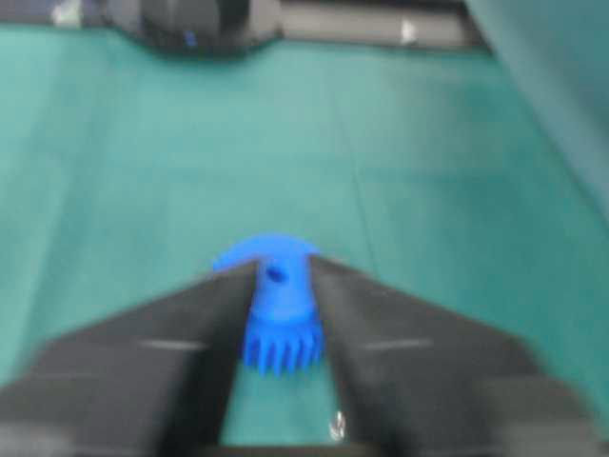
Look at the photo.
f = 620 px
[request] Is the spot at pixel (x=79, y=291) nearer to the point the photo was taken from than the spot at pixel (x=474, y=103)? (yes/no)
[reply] Yes
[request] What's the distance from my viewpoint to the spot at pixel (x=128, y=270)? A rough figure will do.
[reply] 40 cm
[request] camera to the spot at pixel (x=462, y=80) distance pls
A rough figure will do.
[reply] 60 cm
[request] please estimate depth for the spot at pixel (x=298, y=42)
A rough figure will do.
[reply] 64 cm
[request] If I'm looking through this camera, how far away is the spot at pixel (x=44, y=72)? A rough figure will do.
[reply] 56 cm
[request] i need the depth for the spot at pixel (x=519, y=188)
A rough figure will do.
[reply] 48 cm
